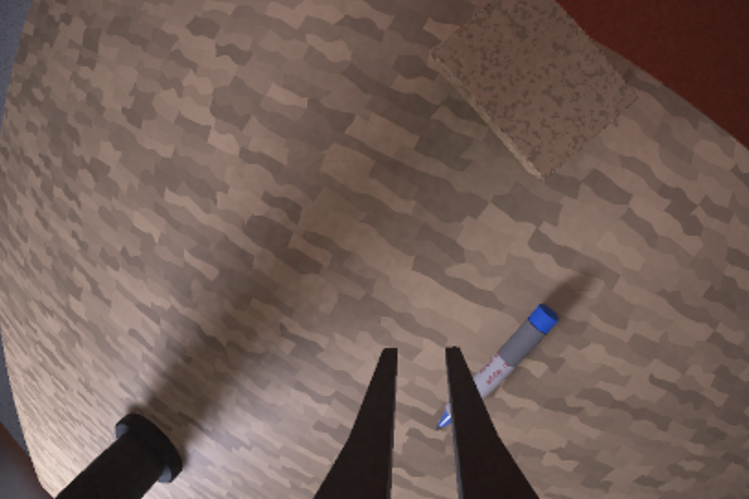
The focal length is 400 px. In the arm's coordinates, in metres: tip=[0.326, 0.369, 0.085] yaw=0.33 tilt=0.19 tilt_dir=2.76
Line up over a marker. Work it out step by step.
Marker: at (510, 354)
Where the gripper would land: (437, 295)
Gap right in the picture ≈ 0.047 m
Gap up in the picture ≈ -0.033 m
Picture right, in the arm's axes = (cos(yaw), sin(yaw)) = (cos(0.33), sin(0.33)) = (0.946, 0.324)
Picture up, in the arm's axes = (-sin(yaw), cos(yaw)) = (-0.324, 0.946)
Move = gap right × picture right + gap up × picture up = 0.047 × (0.946, 0.324) + (-0.033) × (-0.324, 0.946) = (0.055, -0.016) m
Goal = tip + move = (0.326, 0.369) + (0.055, -0.016) = (0.381, 0.353) m
Length of the move = √(0.055² + (-0.016)²) = 0.057 m
Lined up already (within 0.02 m)? 0.057 ≥ 0.02, so no
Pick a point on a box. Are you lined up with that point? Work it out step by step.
Box: at (534, 76)
Where the gripper would land: (437, 295)
Gap right in the picture ≈ 0.051 m
Gap up in the picture ≈ 0.123 m
Picture right, in the arm's axes = (cos(yaw), sin(yaw)) = (cos(0.33), sin(0.33)) = (0.946, 0.324)
Picture up, in the arm's axes = (-sin(yaw), cos(yaw)) = (-0.324, 0.946)
Move = gap right × picture right + gap up × picture up = 0.051 × (0.946, 0.324) + 0.123 × (-0.324, 0.946) = (0.008, 0.133) m
Goal = tip + move = (0.326, 0.369) + (0.008, 0.133) = (0.334, 0.502) m
Length of the move = √(0.008² + 0.133²) = 0.133 m
Lined up (within 0.02 m)? 0.133 ≥ 0.02, so no
